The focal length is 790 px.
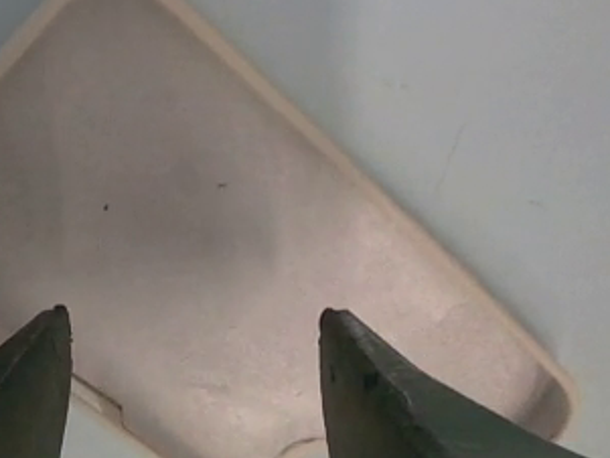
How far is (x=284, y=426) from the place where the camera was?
0.188 meters

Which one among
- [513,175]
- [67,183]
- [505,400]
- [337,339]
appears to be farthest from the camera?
[505,400]

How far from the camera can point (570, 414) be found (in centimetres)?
20.6

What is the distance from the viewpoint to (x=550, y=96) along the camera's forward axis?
0.174 meters

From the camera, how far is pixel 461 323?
0.620ft

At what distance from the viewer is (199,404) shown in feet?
0.593

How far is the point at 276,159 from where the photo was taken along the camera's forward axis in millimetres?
164

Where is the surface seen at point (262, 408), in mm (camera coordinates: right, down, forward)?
(-10, 42, 185)

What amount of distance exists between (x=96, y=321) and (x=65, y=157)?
37 millimetres

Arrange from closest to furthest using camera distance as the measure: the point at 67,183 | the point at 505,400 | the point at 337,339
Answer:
the point at 337,339
the point at 67,183
the point at 505,400

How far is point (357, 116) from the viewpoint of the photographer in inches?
6.53

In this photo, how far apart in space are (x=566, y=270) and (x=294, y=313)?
0.064m

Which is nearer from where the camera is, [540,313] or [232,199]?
[232,199]

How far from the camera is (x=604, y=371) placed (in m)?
0.204

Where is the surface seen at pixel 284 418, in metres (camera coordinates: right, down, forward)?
(-0.005, 0.045, 0.187)

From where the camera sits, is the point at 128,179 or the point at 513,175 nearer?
the point at 128,179

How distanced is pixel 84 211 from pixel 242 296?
0.129ft

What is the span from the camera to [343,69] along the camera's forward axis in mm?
162

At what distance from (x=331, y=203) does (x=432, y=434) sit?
3.44 inches

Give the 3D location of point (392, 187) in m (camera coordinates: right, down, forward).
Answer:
(0.018, -0.009, 0.173)

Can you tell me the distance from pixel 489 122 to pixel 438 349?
0.054 meters

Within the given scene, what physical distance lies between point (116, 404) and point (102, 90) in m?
0.071

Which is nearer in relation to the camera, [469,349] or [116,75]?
[116,75]
